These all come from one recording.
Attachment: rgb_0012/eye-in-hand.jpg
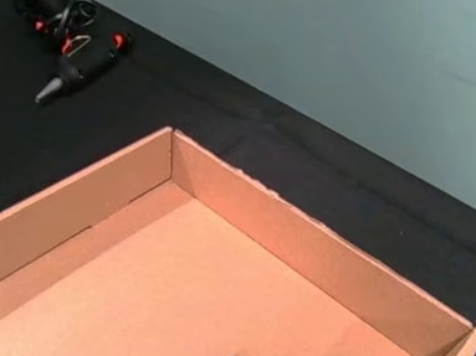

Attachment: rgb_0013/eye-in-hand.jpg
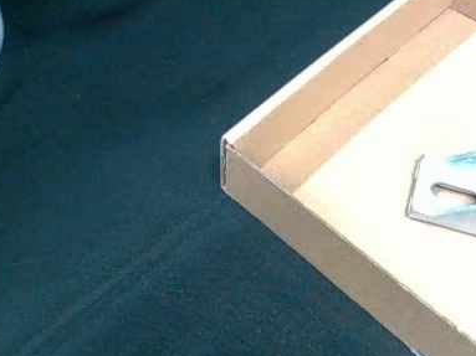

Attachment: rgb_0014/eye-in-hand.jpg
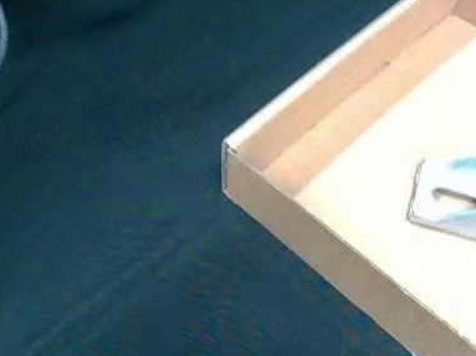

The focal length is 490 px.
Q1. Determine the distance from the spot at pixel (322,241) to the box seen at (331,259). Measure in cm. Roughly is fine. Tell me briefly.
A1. Best guess: 1cm.

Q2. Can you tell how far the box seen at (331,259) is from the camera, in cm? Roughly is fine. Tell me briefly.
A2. Depth: 21cm.

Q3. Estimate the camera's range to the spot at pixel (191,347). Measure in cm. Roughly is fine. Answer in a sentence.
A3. The camera is 20cm from the spot at pixel (191,347).

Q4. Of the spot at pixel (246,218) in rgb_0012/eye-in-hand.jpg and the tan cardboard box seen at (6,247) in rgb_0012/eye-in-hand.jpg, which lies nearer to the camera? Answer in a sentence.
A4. That's the tan cardboard box seen at (6,247) in rgb_0012/eye-in-hand.jpg.

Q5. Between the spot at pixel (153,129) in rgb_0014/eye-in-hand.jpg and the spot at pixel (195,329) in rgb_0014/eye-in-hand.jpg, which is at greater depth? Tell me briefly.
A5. Farther: the spot at pixel (153,129) in rgb_0014/eye-in-hand.jpg

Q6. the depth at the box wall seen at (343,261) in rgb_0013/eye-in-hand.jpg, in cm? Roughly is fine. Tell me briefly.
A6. Estimated at 20cm.

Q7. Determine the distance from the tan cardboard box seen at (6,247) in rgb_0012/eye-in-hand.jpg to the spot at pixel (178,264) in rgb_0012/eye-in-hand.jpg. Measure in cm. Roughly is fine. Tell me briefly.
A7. Estimated: 9cm.

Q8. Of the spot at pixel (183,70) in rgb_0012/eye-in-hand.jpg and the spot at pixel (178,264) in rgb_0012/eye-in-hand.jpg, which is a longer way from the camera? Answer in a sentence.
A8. That would be the spot at pixel (183,70) in rgb_0012/eye-in-hand.jpg.

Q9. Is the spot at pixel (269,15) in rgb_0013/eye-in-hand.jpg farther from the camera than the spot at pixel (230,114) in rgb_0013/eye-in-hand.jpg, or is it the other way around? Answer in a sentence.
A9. It would be the spot at pixel (269,15) in rgb_0013/eye-in-hand.jpg.

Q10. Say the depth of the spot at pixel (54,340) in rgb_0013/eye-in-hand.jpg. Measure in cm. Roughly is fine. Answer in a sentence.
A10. It's about 20cm away.

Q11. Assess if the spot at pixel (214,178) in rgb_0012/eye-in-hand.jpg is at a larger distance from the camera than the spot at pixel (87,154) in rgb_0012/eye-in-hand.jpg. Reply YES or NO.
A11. NO.

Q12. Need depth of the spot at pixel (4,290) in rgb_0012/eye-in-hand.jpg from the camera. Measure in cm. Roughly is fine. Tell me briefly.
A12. 24cm or so.

